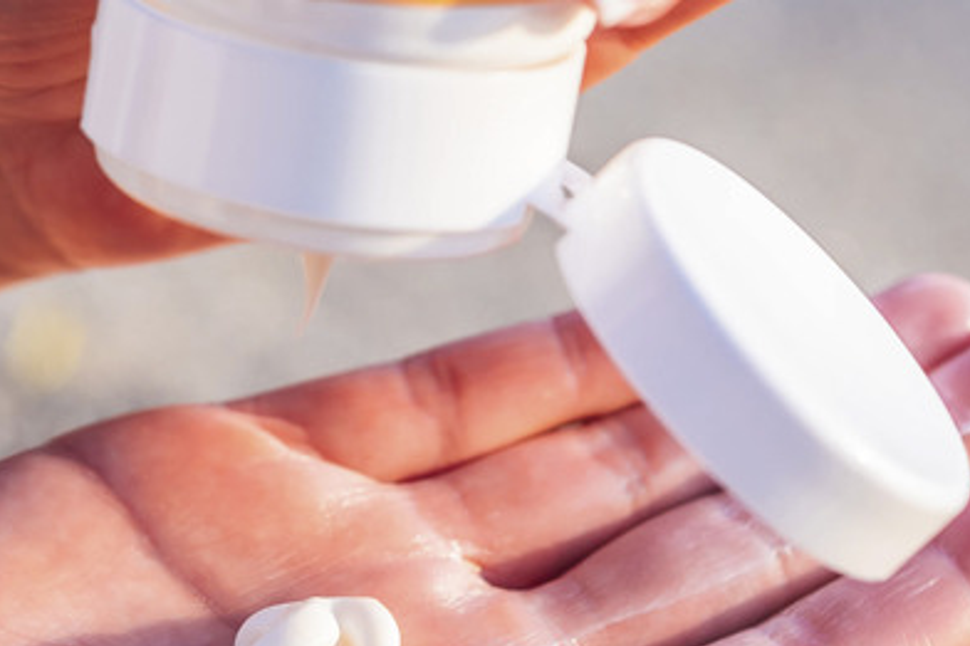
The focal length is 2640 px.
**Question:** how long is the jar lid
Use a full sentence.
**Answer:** In the real world, the longest dimension of the jar lid is about 47 millimeters.

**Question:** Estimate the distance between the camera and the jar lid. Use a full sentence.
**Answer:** Along the camera's viewing axis, the jar lid is 240 millimeters out.

